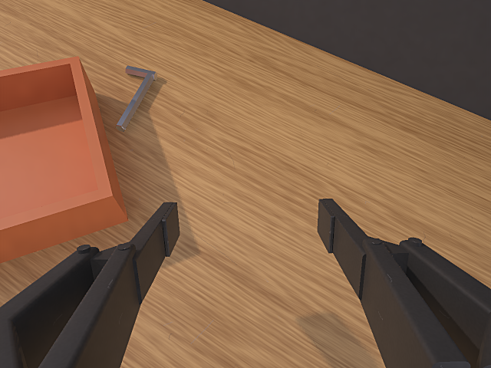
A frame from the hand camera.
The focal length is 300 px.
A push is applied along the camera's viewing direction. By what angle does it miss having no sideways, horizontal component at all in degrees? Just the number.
31
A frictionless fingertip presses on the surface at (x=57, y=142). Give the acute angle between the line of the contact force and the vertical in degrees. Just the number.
0
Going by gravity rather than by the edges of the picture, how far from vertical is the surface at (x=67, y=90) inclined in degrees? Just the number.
0
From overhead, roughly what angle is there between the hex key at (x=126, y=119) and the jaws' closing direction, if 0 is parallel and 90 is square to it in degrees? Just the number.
76
